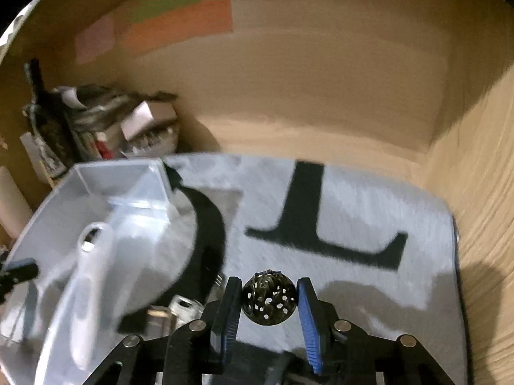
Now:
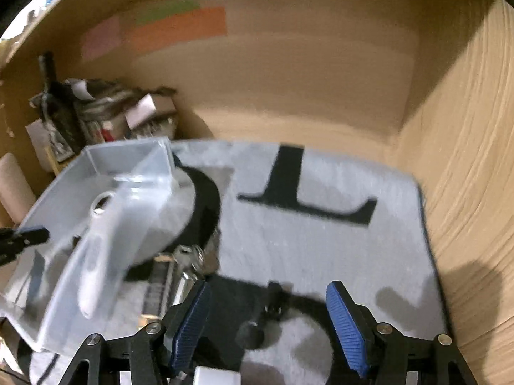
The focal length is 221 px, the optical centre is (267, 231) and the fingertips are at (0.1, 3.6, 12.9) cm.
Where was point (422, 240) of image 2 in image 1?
[453, 285]
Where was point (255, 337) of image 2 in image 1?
out of view
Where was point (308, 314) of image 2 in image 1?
out of view
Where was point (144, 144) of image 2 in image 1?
[135, 165]
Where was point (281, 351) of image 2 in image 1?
out of view
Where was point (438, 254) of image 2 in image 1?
[469, 303]
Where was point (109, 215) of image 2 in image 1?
[98, 252]
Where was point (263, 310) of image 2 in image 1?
out of view
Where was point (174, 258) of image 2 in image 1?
[170, 312]
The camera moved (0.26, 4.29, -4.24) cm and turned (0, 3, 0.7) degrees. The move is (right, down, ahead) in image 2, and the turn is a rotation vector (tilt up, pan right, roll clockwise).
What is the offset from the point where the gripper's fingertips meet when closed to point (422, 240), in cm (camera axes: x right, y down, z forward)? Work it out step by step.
In image 1: (453, 285)
Lens distortion: too large to triangulate
Estimated depth: about 21.5 cm
Right of the camera: about 18.4 cm
Down from the camera: about 1.1 cm
Offset = (right, down, depth) - fingertips = (18.4, 1.1, 21.5) - (0.1, 3.6, 12.9) = (18.3, -2.5, 8.6) cm
Would the fingertips close on that exact spot? no
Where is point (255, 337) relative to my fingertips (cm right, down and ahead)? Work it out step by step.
In image 1: out of view, so can't triangulate
Estimated depth: about 14.8 cm
Right of the camera: about -0.9 cm
Down from the camera: about 7.8 cm
Offset = (right, down, depth) - fingertips = (-0.9, 7.8, 14.8) - (0.1, 3.6, 12.9) = (-1.0, 4.2, 1.9) cm
Would the fingertips close on that exact spot? no
